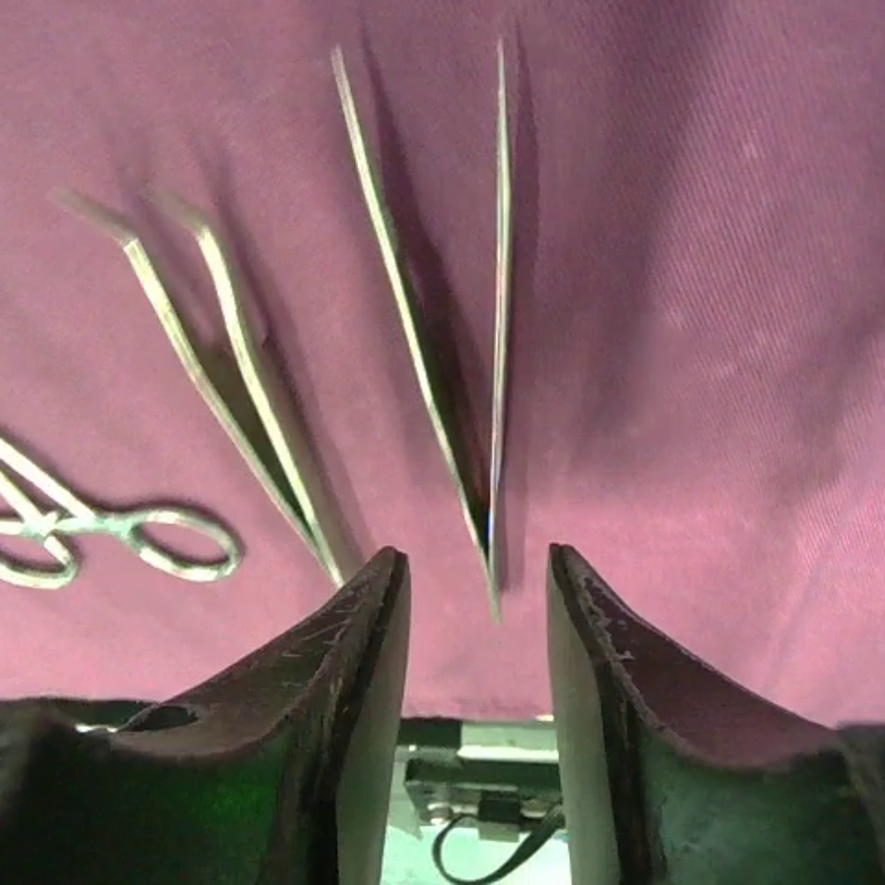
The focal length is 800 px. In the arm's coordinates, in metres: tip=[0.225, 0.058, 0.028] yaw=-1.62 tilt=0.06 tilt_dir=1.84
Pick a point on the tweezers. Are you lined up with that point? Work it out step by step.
Tweezers: pixel (478, 506)
Spot straight below the gripper: (481, 507)
Gap right in the image ≈ -0.001 m
Gap up in the image ≈ 0.000 m
Image right, in the arm's axes = (cos(yaw), sin(yaw)) = (cos(-1.62), sin(-1.62)) = (-0.049, -0.999)
Image up, in the arm's axes = (-sin(yaw), cos(yaw)) = (0.999, -0.049)
Move = gap right × image right + gap up × image up = -0.001 × (-0.049, -0.999) + 0.000 × (0.999, -0.049) = (0.000, 0.001) m
New position = tip + move = (0.225, 0.058) + (0.000, 0.001) = (0.225, 0.059) m
Length of the move = √(0.000² + 0.001²) = 0.001 m
Lined up (within 0.02 m)? 0.001 < 0.02, so yes
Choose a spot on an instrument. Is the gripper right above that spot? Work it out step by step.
Instrument: pixel (45, 524)
Spot straight below the gripper: (481, 507)
Gap right in the image ≈ -0.096 m
Gap up in the image ≈ -0.019 m
Image right, in the arm's axes = (cos(yaw), sin(yaw)) = (cos(-1.62), sin(-1.62)) = (-0.049, -0.999)
Image up, in the arm's axes = (-sin(yaw), cos(yaw)) = (0.999, -0.049)
Move = gap right × image right + gap up × image up = -0.096 × (-0.049, -0.999) + (-0.019) × (0.999, -0.049) = (-0.014, 0.097) m
New position = tip + move = (0.225, 0.058) + (-0.014, 0.097) = (0.211, 0.155) m
Length of the move = √((-0.014)² + 0.097²) = 0.098 m
Lined up (within 0.02 m)? 0.098 ≥ 0.02, so no
